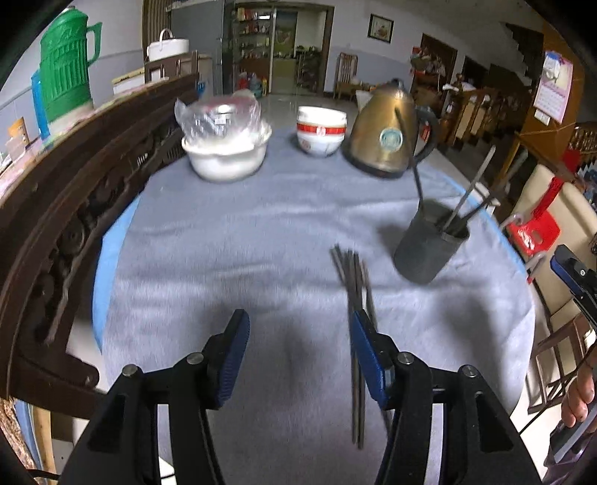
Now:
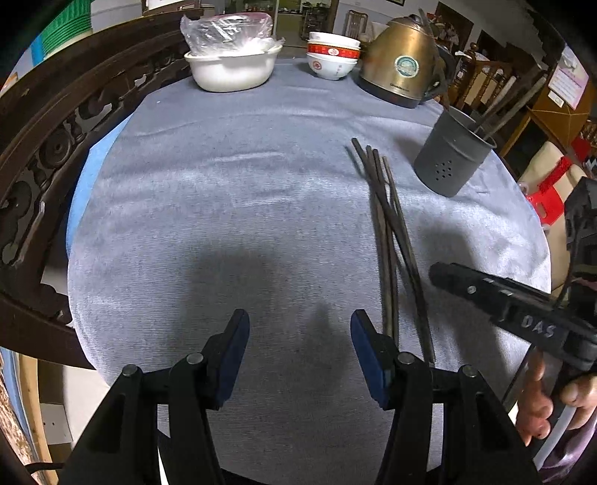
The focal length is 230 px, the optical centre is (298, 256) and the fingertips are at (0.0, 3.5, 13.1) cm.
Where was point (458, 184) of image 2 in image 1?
[434, 272]
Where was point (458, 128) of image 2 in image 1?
[430, 231]
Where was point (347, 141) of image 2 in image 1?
[332, 244]
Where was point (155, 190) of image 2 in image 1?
[170, 300]
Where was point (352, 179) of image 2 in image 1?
[333, 288]
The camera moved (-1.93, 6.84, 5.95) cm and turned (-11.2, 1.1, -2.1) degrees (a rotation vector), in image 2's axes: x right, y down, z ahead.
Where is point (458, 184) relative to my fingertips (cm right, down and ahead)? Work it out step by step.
Same point in image 1: (434, 272)
Lens distortion: too large to triangulate
Depth by eye ≈ 22.7 cm
Right of the camera ≈ 20.2 cm
Down from the camera ≈ -9.1 cm
From the fingertips = (right, down, depth) − fingertips = (20.2, -9.1, 22.7) − (0.0, 3.5, 13.1) = (20.2, -12.6, 9.6) cm
Would the fingertips close on that exact spot? no
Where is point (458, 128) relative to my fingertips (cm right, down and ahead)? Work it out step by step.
Same point in image 1: (430, 231)
Lens distortion: too large to triangulate
Depth by eye ≈ 17.3 cm
Right of the camera ≈ 17.3 cm
Down from the camera ≈ -13.8 cm
From the fingertips = (right, down, depth) − fingertips = (17.3, -13.8, 17.3) − (0.0, 3.5, 13.1) = (17.3, -17.3, 4.2) cm
Would the fingertips close on that exact spot? no
